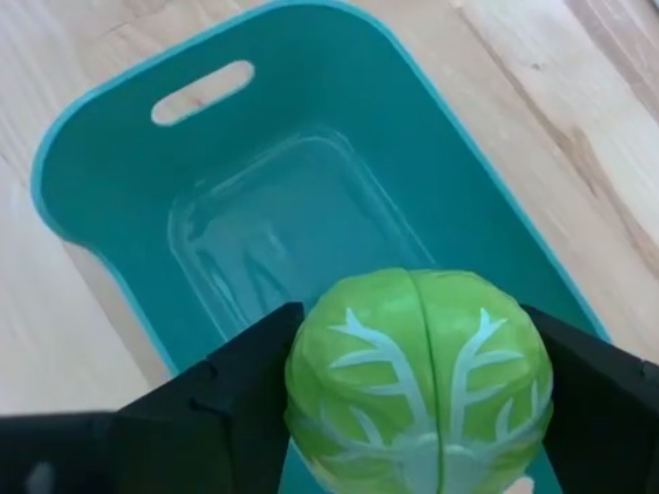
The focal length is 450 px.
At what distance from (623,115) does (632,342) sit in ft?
0.325

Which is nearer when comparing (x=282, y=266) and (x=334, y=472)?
(x=334, y=472)

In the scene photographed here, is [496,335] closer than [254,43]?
Yes

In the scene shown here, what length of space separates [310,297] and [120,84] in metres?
0.091

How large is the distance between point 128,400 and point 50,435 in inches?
5.58

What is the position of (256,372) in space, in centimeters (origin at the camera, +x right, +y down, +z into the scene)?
(-1.2, 2.0, 7.2)

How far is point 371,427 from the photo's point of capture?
0.072 metres

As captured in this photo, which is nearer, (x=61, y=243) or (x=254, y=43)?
(x=254, y=43)

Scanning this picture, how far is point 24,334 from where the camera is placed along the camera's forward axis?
16.9cm

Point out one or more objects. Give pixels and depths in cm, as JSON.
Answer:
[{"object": "light-green ball", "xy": [420, 378], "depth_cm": 7.1}]

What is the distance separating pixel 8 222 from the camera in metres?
0.176

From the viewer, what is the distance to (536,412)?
7.4 centimetres

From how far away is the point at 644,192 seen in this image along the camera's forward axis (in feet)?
0.584

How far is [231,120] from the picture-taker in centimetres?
16.0

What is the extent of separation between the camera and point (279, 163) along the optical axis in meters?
0.176

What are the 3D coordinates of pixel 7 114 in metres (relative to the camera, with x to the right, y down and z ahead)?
(-0.124, -0.051, 0.184)

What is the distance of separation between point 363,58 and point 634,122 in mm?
132

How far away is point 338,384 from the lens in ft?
0.241
